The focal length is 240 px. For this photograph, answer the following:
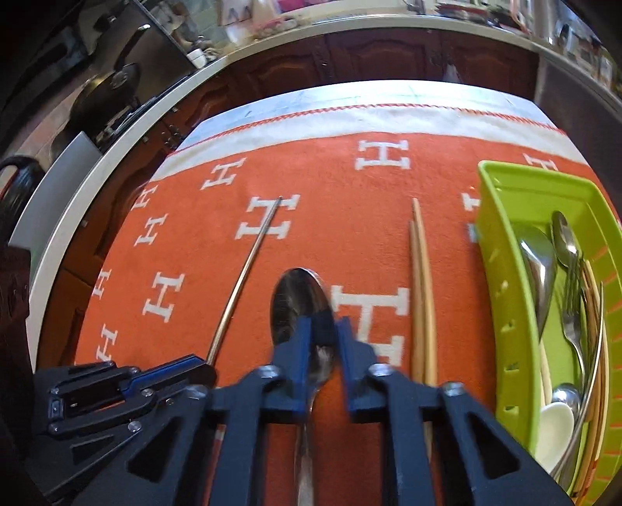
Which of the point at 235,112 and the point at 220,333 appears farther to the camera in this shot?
the point at 235,112

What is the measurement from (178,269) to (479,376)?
236 mm

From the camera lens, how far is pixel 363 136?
210 mm

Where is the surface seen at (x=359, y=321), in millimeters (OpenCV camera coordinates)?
(21, 31, 128)

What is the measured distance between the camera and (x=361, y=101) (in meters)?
0.257

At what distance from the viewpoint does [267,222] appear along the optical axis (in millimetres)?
181

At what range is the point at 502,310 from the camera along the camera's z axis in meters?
0.093

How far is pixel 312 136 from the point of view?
230 millimetres

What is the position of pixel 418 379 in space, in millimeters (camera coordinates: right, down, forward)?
(48, 56, 102)

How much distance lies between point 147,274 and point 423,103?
1.230ft

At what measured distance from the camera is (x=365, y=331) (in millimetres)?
125

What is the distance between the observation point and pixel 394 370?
79 mm

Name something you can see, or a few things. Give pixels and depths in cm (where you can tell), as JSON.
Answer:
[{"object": "counter", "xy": [271, 104], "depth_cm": 32.7}, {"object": "fork", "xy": [573, 311]}, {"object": "tray", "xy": [501, 272], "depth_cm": 9.5}, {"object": "spoon", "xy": [299, 304], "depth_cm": 12.1}]

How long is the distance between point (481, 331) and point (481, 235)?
5.8cm

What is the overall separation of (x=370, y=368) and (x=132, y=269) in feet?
0.887

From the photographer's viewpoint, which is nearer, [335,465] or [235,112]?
[335,465]

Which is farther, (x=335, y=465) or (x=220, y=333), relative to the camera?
(x=220, y=333)

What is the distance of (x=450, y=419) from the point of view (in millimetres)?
54
